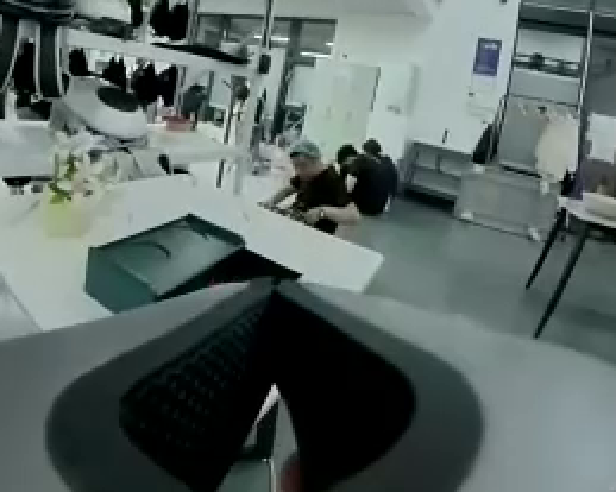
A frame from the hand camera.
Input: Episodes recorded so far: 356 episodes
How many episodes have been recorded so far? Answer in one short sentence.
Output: So far, 356 episodes have been recorded.
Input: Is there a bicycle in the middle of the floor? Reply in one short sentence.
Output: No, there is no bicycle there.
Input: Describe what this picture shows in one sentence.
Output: A wide view of a bright workroom with white tables, a dark green box, a pot of pale flowers and people sitting in the background, with dark gripper parts in the foreground.
Input: How long would a straight line from the point at (284, 24) to the box at (151, 257) be? I need it in feet.
Output: 19.3 feet
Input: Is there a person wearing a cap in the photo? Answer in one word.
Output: Yes
